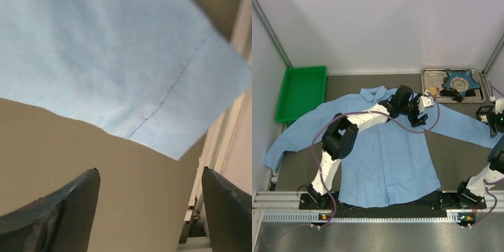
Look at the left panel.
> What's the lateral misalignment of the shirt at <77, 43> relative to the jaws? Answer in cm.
Roughly 5.0 cm to the left for the shirt at <77, 43>.
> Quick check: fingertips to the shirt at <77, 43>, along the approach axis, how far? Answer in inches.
Something like 3.2 in.
